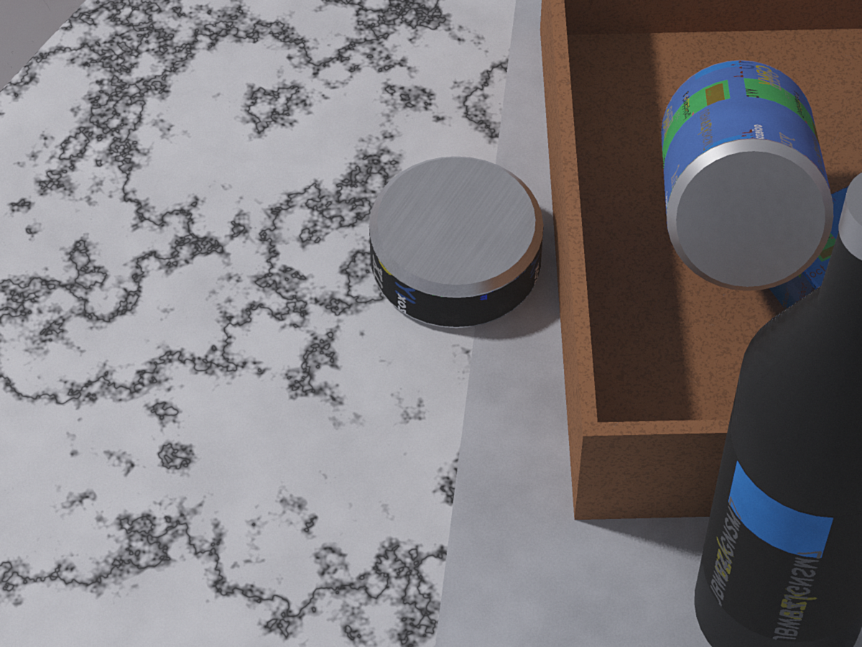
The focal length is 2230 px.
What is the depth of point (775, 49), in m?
1.187
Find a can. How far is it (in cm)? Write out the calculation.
Location: (455, 241)
Edge pixels: (370, 241), (541, 241)
Apparent span = 541 - 370 = 171 px
True span ≈ 8.3 cm
Depth = focal length * true span / apparent span = 2230 * 8.3 / 171 = 108.2 cm
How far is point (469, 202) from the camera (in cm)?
109.1
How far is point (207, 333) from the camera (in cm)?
109.1
